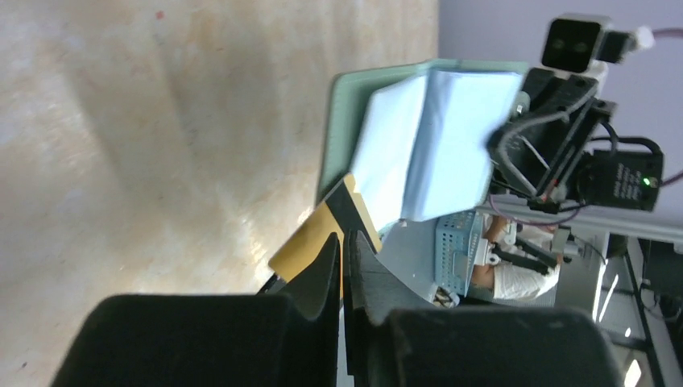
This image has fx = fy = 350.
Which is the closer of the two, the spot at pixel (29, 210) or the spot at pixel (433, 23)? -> the spot at pixel (29, 210)
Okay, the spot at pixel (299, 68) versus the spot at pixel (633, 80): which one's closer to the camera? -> the spot at pixel (299, 68)
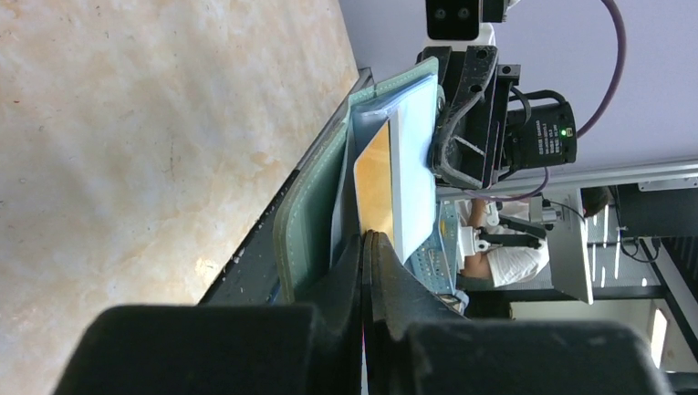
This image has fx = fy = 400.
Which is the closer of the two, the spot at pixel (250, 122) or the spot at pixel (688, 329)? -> the spot at pixel (250, 122)
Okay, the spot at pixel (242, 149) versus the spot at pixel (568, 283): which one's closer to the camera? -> the spot at pixel (242, 149)
